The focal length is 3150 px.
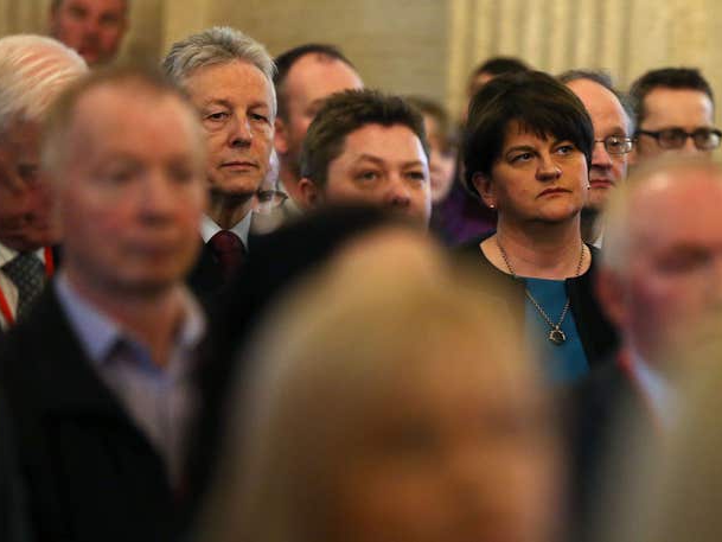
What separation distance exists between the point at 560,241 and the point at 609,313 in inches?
108

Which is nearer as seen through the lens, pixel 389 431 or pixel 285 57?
pixel 389 431

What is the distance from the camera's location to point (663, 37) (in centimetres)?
1509

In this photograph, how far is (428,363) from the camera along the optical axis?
2.46m

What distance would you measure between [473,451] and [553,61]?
12.8 metres

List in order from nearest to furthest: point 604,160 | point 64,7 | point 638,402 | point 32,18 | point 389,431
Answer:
point 389,431 < point 638,402 < point 604,160 < point 64,7 < point 32,18

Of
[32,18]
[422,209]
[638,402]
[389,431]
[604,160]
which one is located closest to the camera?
[389,431]

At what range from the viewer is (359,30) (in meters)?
17.0

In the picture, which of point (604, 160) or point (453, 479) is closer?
point (453, 479)

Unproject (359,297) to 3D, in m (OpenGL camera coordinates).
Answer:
(0.00, -0.02, -2.50)

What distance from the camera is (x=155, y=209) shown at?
4550 mm

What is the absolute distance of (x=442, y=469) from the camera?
244 centimetres

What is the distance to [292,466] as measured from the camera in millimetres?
2419

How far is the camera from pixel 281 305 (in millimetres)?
3063

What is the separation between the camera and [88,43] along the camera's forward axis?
1350 centimetres

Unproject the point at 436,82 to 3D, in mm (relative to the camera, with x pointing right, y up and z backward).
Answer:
(400, 994, -16621)

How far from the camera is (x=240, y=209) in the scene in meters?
7.93

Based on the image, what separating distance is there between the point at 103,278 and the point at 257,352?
6.14 ft

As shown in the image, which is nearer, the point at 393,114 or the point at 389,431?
the point at 389,431

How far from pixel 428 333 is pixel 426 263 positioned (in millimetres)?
364

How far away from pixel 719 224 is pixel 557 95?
312 centimetres

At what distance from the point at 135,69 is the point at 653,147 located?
21.2 ft

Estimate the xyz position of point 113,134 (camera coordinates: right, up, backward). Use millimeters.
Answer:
(-360, 198, -4572)
